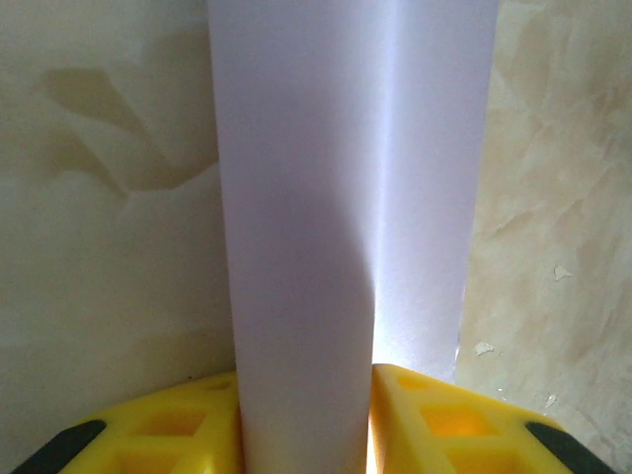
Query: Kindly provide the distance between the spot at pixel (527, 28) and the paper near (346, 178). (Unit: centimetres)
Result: Approximately 9.5 cm
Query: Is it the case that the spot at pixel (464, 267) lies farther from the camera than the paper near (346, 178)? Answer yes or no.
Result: Yes
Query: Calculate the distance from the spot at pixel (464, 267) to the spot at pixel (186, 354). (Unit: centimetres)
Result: Approximately 8.8 cm
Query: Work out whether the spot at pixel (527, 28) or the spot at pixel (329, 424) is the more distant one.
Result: The spot at pixel (527, 28)
